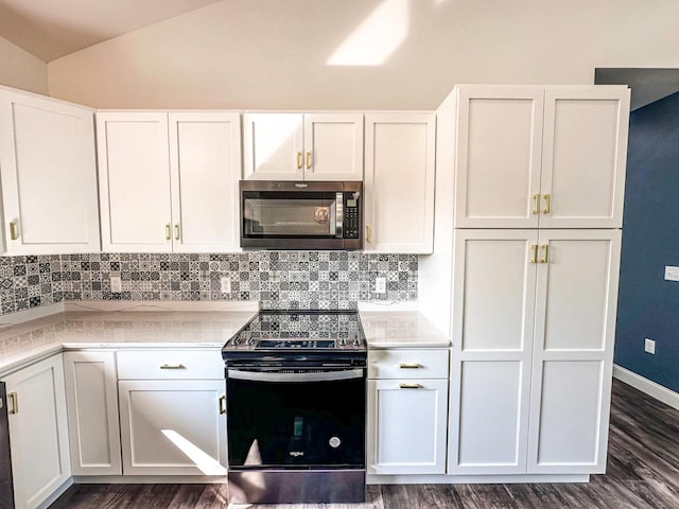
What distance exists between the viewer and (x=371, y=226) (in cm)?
203

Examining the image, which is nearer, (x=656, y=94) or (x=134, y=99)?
(x=134, y=99)

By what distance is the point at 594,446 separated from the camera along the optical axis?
180cm

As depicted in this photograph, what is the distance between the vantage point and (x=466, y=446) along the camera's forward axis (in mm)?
1798

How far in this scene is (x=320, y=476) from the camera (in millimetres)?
1720

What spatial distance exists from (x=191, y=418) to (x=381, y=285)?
1.42 m

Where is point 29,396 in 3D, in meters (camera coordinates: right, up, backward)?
(-1.48, -0.68, -1.56)

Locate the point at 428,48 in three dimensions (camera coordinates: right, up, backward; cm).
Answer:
(60, 140, -222)

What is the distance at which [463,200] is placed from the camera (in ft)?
5.55

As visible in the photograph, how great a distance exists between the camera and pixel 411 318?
7.18 ft

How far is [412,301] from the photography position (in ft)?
7.81

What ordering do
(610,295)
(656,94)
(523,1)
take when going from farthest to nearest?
1. (656,94)
2. (523,1)
3. (610,295)

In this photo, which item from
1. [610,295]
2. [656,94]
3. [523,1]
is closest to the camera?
[610,295]

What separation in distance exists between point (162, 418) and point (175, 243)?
0.99 metres

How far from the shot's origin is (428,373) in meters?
1.75

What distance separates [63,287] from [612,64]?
4079 millimetres

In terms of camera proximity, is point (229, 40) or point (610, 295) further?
point (229, 40)

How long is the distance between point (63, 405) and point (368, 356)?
1638 mm

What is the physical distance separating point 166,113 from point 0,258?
1332mm

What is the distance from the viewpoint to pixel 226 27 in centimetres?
218

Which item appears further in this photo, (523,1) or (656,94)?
(656,94)

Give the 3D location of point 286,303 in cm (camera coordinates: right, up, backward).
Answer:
(-38, -36, -236)

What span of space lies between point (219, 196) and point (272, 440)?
4.64ft
